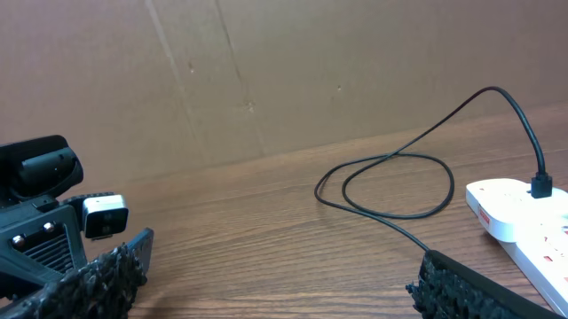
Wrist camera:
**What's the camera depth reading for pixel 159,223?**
51.6 centimetres

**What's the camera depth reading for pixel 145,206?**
59.0 centimetres

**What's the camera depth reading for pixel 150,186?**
68.4 centimetres

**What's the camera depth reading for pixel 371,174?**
47.5 centimetres

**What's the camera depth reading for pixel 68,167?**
34.0 centimetres

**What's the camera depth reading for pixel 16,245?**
21.9 centimetres

